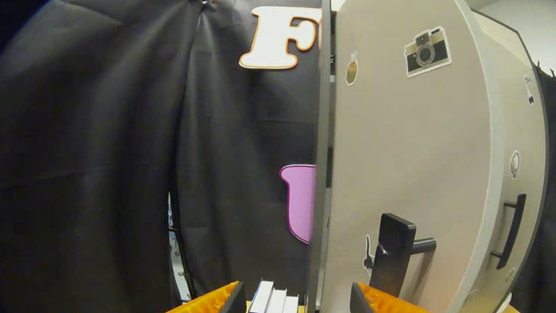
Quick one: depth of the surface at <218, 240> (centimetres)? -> Approx. 67.4 centimetres.
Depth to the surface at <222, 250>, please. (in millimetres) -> Approx. 678 millimetres.
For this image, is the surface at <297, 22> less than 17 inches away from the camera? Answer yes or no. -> No.
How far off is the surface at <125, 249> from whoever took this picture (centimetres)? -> Approx. 40.4 centimetres.
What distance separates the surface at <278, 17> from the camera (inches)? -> Approx. 25.8 inches.
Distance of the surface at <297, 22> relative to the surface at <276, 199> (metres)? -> Approx. 0.668 metres.
